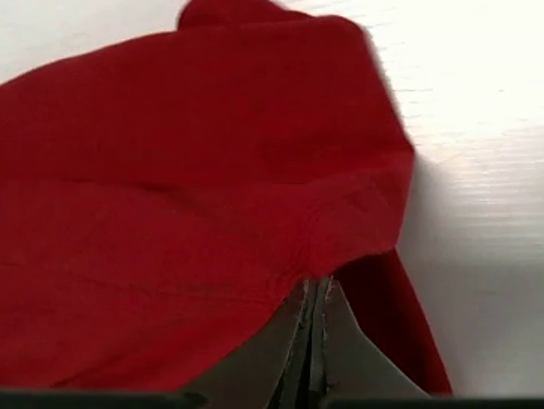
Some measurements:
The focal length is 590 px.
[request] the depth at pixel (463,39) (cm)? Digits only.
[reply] 23.1
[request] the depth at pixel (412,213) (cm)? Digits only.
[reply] 25.2
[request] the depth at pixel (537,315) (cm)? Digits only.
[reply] 23.3
